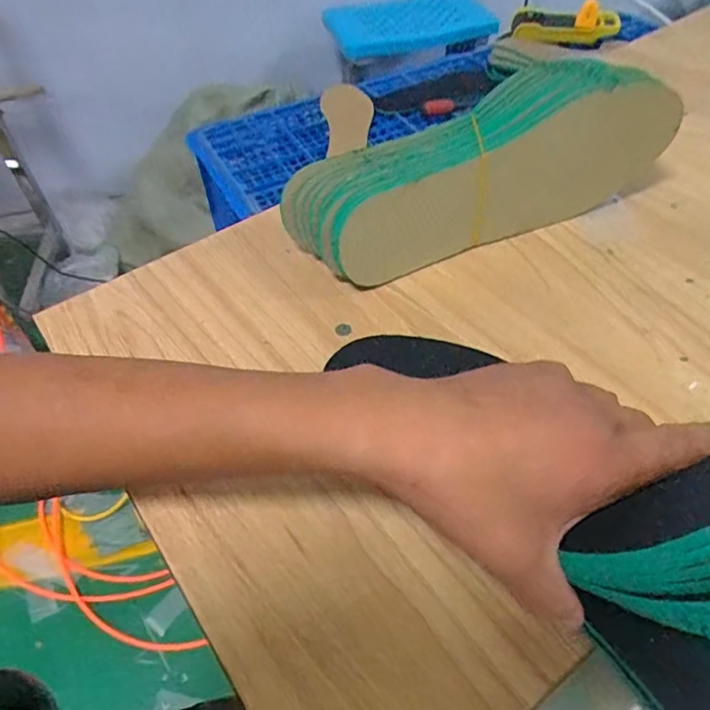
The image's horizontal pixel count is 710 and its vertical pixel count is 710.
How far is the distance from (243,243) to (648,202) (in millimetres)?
322

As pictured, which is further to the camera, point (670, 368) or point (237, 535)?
point (670, 368)

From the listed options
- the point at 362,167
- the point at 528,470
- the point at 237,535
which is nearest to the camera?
the point at 528,470

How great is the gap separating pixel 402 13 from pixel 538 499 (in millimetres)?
1430

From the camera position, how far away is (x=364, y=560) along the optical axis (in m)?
0.273

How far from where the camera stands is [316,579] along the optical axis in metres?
0.270

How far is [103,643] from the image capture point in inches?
40.29

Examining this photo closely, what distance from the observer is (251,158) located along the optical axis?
1.039 metres

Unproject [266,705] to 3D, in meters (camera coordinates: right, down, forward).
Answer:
(-0.038, 0.148, 0.237)

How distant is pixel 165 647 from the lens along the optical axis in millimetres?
999

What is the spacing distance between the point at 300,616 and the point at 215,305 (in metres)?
0.231

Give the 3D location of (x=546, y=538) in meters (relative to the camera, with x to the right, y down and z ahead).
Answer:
(0.072, 0.069, 0.211)

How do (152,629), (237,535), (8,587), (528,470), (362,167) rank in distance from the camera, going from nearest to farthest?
(528,470)
(237,535)
(362,167)
(152,629)
(8,587)

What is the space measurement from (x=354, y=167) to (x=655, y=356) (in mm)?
227

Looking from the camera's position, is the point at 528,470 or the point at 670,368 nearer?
the point at 528,470

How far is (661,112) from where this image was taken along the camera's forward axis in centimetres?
38.9

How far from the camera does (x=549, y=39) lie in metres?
1.077

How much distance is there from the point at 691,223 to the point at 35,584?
4.099ft

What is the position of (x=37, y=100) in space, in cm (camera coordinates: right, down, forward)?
(-108.7, -87.3, 192.0)

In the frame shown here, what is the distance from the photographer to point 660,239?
16.37 inches

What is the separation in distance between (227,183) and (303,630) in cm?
96.5

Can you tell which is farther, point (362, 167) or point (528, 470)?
point (362, 167)

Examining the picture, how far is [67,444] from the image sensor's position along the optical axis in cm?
24.5
